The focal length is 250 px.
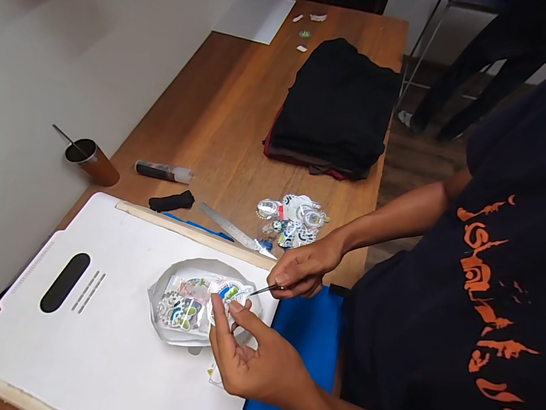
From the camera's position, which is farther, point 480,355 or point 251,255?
point 251,255

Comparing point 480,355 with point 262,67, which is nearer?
point 480,355

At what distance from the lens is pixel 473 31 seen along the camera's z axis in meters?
1.58

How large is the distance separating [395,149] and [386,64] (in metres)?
0.79

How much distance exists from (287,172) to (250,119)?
29.4cm

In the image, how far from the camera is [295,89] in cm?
93.8

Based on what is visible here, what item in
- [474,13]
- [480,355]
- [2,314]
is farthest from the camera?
[474,13]

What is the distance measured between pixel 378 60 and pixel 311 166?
2.903ft

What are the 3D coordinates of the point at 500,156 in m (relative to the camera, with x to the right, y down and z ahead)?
(0.237, -0.050, 0.265)

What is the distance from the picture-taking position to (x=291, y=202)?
80.2 cm

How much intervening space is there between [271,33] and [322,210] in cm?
125.2

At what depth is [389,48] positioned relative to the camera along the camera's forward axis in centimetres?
131.1

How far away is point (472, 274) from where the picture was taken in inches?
10.49

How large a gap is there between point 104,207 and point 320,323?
0.60 metres

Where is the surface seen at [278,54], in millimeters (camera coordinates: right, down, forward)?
(23, -684, 1140)

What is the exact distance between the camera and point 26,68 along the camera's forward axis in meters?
0.73

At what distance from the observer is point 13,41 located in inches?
26.40

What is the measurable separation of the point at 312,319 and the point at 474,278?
18.15 inches

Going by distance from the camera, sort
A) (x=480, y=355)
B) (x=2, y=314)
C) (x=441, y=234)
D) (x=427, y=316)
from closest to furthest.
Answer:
(x=480, y=355)
(x=427, y=316)
(x=441, y=234)
(x=2, y=314)

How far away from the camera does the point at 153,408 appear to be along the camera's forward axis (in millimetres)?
417

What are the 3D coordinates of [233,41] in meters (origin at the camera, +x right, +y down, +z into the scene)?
(-0.177, -0.729, 1.122)

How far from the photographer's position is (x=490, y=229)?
26.6 centimetres

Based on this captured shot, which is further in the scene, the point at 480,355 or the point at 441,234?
the point at 441,234
